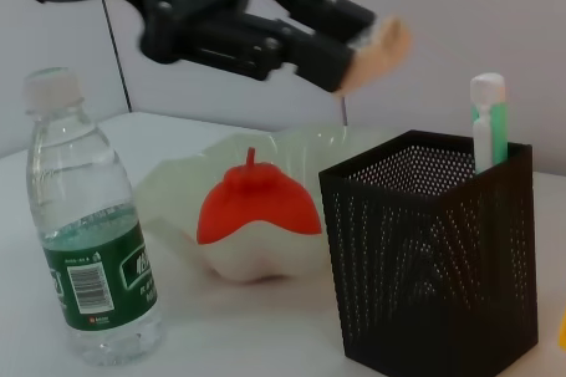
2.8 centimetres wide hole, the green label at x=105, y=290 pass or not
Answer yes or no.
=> No
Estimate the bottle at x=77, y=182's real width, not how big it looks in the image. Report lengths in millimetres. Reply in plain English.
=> The bottle at x=77, y=182 is roughly 57 millimetres across.
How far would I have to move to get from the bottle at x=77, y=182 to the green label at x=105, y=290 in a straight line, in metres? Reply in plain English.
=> The Euclidean distance from the bottle at x=77, y=182 to the green label at x=105, y=290 measures 0.06 metres.
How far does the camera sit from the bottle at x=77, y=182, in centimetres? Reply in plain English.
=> The range from the camera to the bottle at x=77, y=182 is 42 centimetres.
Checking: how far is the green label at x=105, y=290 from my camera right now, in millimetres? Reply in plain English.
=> In this image, the depth of the green label at x=105, y=290 is roughly 434 millimetres.
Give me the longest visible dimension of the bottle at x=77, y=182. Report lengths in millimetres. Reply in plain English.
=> At full length, the bottle at x=77, y=182 measures close to 178 millimetres.
